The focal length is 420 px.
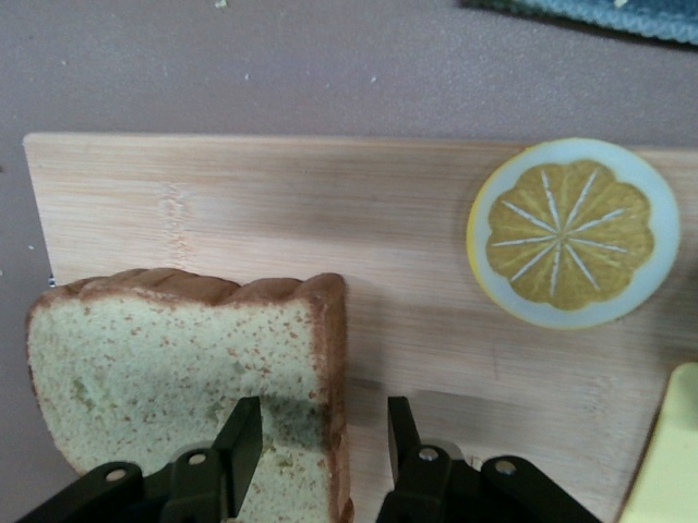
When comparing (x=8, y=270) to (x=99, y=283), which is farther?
(x=8, y=270)

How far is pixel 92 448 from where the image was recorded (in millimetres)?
192

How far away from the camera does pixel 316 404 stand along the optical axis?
5.97 inches

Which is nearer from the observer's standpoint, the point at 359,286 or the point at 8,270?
the point at 359,286

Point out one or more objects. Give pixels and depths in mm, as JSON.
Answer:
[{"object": "cutting board", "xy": [360, 207], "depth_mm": 144}, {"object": "bread slice", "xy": [163, 369], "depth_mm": 166}]

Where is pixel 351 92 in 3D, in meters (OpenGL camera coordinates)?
(0.000, 0.059, -0.144)

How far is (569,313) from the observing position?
0.133m

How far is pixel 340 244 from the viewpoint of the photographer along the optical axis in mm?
150

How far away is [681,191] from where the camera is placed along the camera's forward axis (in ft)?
0.390

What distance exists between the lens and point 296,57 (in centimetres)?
14.6

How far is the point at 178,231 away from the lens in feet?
0.547

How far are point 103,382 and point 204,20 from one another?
150 mm

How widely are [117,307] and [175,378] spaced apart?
3.6 centimetres

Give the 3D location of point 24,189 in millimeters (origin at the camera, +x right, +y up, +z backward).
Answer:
(-152, 35, -195)

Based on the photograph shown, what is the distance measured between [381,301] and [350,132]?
6.1cm

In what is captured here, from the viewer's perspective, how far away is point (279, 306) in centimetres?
14.4

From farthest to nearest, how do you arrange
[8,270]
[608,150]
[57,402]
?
1. [8,270]
2. [57,402]
3. [608,150]

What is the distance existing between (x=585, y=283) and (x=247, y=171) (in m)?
0.118
